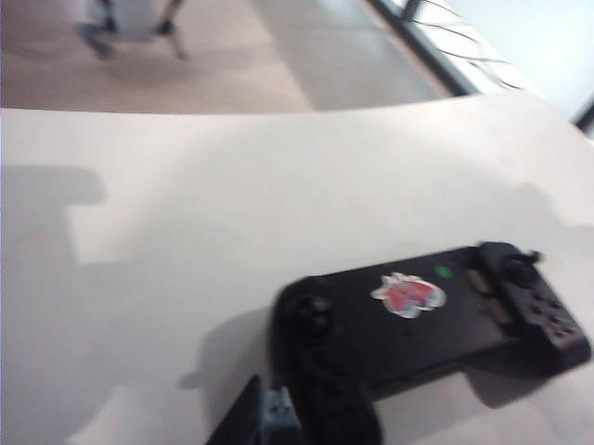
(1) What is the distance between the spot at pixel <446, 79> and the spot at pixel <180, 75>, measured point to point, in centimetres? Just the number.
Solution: 118.7
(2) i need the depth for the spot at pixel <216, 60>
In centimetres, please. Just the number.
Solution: 170.7
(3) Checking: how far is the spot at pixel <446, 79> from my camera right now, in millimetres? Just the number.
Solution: 1957
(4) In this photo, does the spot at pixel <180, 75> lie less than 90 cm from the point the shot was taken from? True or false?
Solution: false
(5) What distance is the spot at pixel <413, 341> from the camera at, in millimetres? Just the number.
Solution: 272
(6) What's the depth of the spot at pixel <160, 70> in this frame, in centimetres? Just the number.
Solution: 158.4
